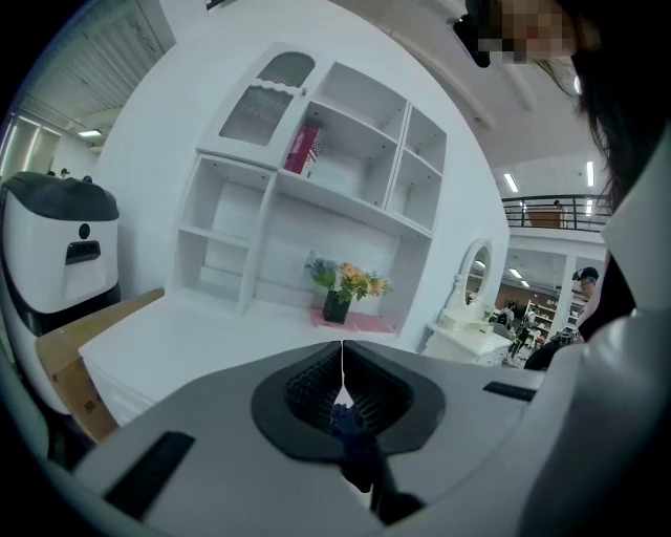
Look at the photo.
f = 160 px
camera to point (x=226, y=236) longer than camera to point (x=344, y=297)?
Answer:
No
Say the depth of point (x=355, y=187). (in mm) Just the number.
Answer:
763
From this vantage point, how far off is point (x=361, y=343) in mm? Just the number.
Answer:
98
Judging by depth only, is point (x=384, y=251) nearer to the viewer than point (x=341, y=156)?
Answer:
No
Check whether the distance from the camera to point (x=430, y=181) exceeds 300 millimetres.
Answer:
Yes
